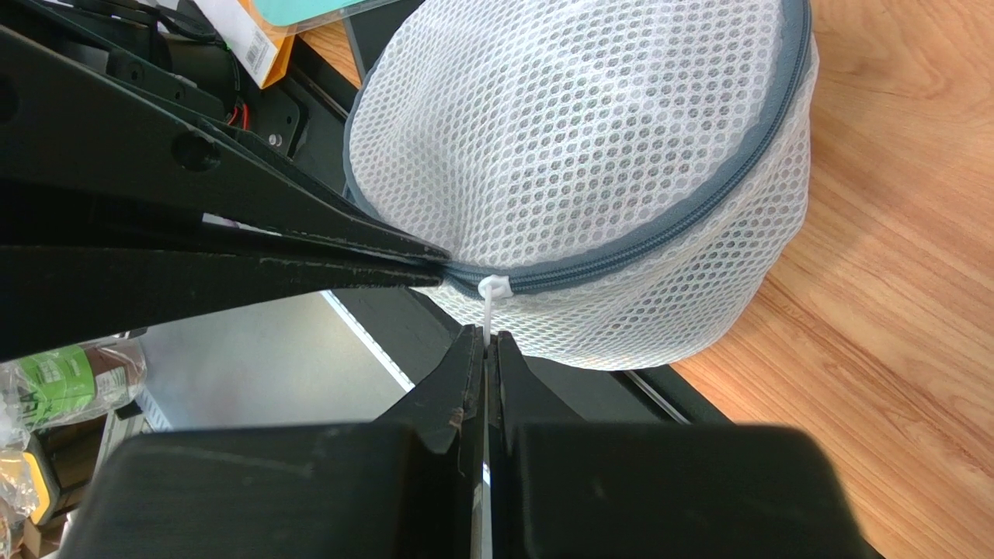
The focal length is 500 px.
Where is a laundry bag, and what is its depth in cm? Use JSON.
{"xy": [578, 134], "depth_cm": 14.6}
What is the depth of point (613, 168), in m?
0.141
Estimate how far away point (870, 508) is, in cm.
23.1
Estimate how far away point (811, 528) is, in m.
0.030
